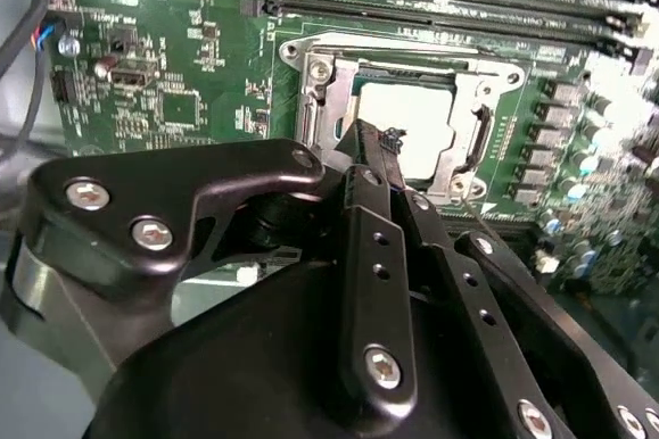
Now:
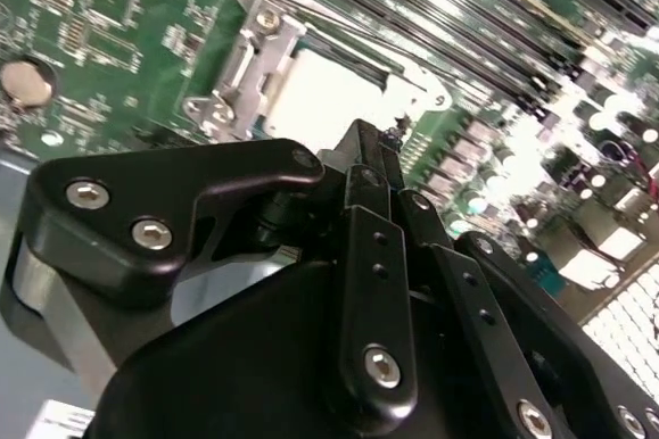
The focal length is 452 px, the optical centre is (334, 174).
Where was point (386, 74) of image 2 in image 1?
[452, 75]
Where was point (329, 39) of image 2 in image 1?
[384, 65]
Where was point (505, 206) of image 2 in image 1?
[619, 154]
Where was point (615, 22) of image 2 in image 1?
out of view
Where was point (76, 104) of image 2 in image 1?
hidden
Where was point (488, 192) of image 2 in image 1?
[596, 147]
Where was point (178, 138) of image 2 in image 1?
hidden
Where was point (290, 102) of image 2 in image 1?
hidden
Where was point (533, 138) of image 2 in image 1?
[626, 77]
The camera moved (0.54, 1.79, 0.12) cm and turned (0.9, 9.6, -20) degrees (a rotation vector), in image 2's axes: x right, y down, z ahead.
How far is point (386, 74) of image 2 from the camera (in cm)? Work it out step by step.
Match in image 1: (452, 75)
Lens distortion: small
With the camera's turn undone = (452, 75) rotated by (-0.9, -9.6, 20) degrees = (399, 117)
Disparity in y = 117 - 74 = 43 px
Pixels from centre = 117 - 174 = -57 px
Depth = (focal length × move down - pixels from centre × move ahead) / disparity = (452 × 1.79 - (-57) × 0.12) / 43 = (809.08 - (-6.84)) / 43 = 815.92 / 43 = 19.0 cm
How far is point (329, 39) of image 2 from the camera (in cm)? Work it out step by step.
Match in image 1: (384, 65)
Lens distortion: small
With the camera's turn undone = (384, 65) rotated by (-0.9, -9.6, 20) degrees = (342, 84)
Disparity in y = 84 - 39 = 45 px
Pixels from centre = 84 - 174 = -90 px
Depth = (focal length × move down - pixels from centre × move ahead) / disparity = (452 × 1.79 - (-90) × 0.12) / 45 = (809.08 - (-10.8)) / 45 = 819.88 / 45 = 18.2 cm
